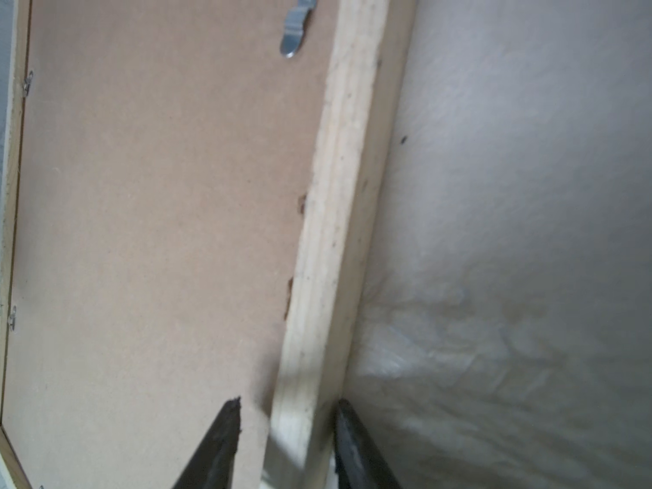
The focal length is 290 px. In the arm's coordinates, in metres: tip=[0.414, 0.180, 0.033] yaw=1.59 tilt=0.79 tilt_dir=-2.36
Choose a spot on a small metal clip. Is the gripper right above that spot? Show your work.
Small metal clip: pixel (295, 20)
Going straight down, the gripper lands at: (282, 421)
Gap right in the picture ≈ 0.006 m
Gap up in the picture ≈ 0.125 m
Picture right, in the arm's axes = (cos(yaw), sin(yaw)) = (cos(1.59), sin(1.59)) = (-0.019, 1.000)
Picture up, in the arm's axes = (-sin(yaw), cos(yaw)) = (-1.000, -0.019)
Move = gap right · picture right + gap up · picture up = 0.006 · (-0.019, 1.000) + 0.125 · (-1.000, -0.019) = (-0.125, 0.004) m
New position = tip + move = (0.414, 0.180) + (-0.125, 0.004) = (0.289, 0.184) m
Distance to move = √((-0.125)² + 0.004²) = 0.125 m
Lined up (within 0.02 m)? 0.125 ≥ 0.02, so no
